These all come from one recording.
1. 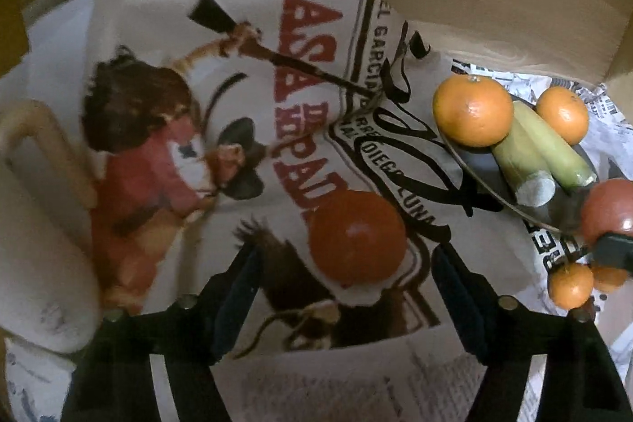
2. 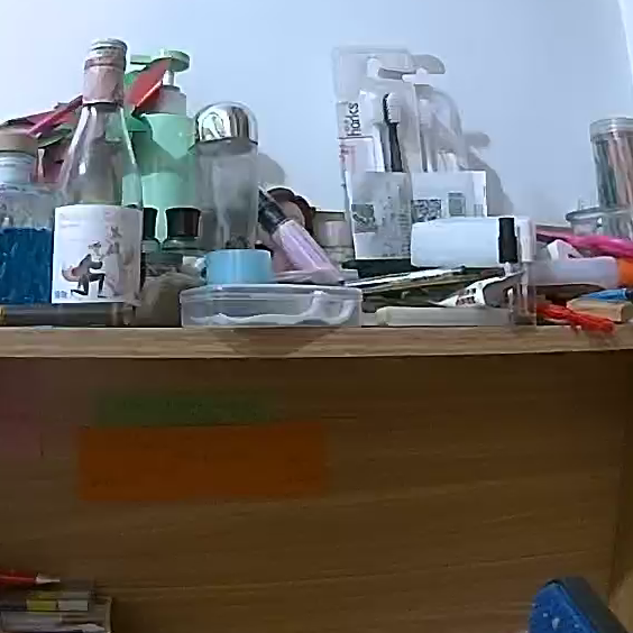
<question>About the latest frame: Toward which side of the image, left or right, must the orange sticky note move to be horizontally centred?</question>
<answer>right</answer>
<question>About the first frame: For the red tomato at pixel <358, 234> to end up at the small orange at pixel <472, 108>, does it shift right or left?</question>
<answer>right</answer>
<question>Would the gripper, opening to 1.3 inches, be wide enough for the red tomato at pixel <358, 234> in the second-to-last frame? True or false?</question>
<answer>false</answer>
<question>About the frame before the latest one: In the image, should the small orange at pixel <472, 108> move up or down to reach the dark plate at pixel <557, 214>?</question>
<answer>down</answer>
